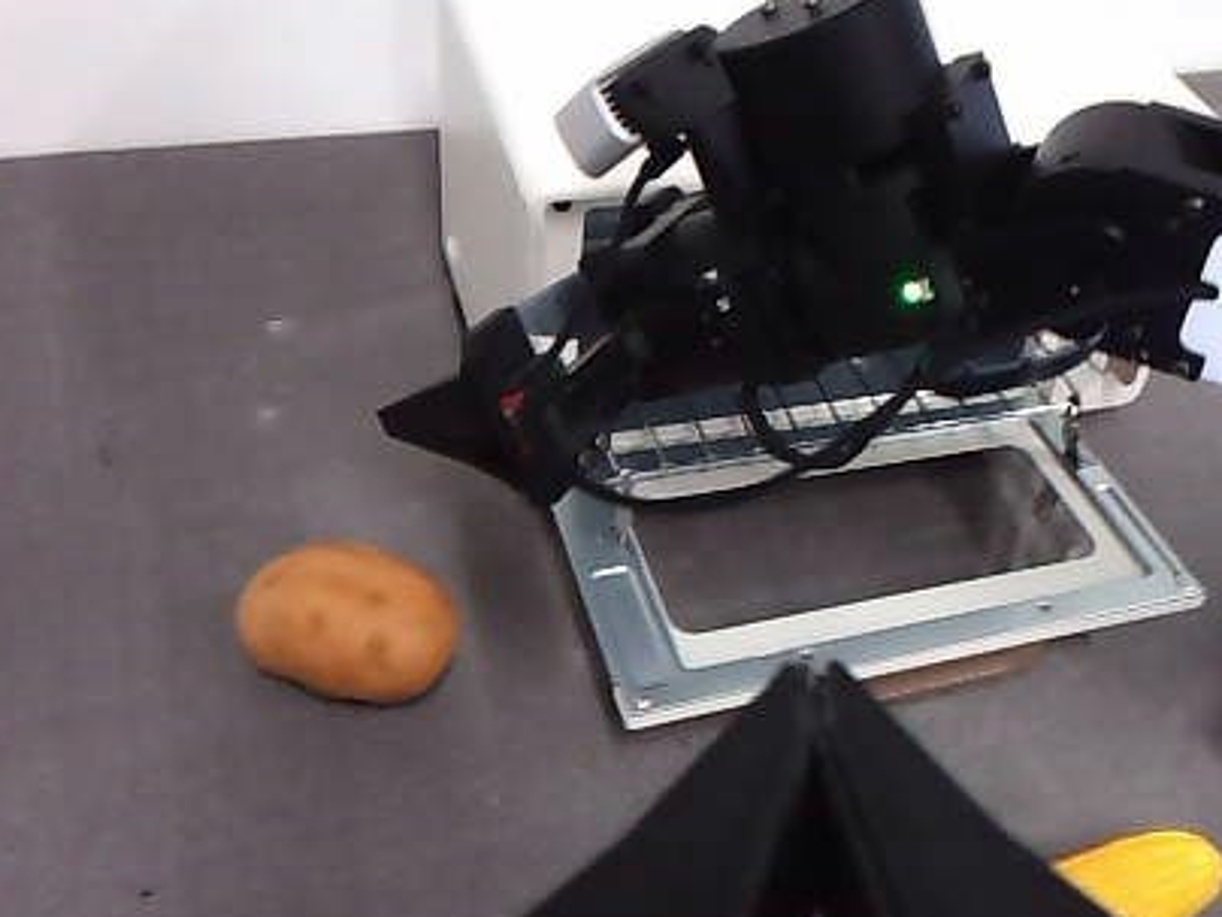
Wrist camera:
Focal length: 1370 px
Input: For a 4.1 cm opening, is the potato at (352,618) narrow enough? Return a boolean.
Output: false
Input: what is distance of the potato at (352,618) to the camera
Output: 56.9 cm
